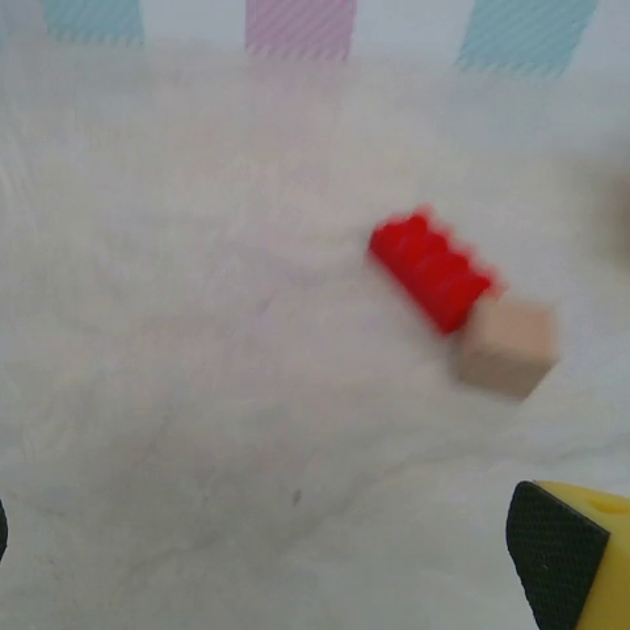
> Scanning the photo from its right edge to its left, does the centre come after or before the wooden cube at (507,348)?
after
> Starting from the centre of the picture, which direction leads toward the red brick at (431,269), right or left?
right
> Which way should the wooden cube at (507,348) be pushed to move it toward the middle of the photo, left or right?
left
